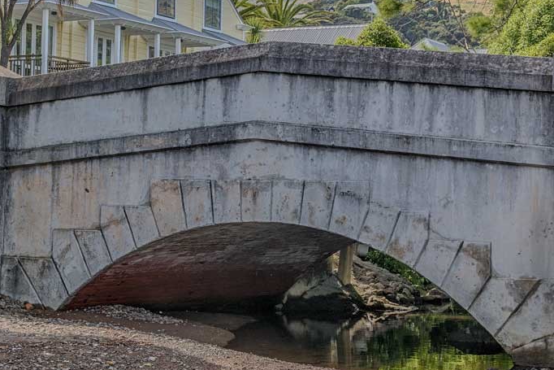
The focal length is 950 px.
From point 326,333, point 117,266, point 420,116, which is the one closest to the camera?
point 420,116

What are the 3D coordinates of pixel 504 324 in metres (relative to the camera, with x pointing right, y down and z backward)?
(2.00, 1.22, -8.46)

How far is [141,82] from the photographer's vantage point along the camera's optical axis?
32.3ft

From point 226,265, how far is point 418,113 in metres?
4.40

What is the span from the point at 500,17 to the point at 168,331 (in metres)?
9.52

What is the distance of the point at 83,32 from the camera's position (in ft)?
87.1

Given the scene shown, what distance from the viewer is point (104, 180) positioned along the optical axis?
33.1 feet

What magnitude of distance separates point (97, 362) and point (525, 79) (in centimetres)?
443

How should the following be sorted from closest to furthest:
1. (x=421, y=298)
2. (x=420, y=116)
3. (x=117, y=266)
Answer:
(x=420, y=116) < (x=117, y=266) < (x=421, y=298)

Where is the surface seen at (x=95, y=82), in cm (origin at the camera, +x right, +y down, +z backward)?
(-194, -109, -1013)

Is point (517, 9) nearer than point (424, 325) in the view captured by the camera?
No

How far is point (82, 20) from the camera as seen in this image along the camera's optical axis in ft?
84.8

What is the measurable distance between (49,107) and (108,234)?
1609 mm

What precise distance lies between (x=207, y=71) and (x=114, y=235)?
6.64ft

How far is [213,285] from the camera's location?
41.9 ft

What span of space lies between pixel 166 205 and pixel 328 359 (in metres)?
2.44

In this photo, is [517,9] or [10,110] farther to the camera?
[517,9]

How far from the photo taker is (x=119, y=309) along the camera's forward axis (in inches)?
437

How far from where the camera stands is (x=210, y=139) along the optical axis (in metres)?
9.41

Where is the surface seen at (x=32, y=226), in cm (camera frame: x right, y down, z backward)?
(-270, 46, -1055)

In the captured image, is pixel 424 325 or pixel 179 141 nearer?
pixel 179 141

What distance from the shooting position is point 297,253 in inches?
510

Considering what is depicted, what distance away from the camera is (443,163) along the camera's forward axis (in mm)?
8652
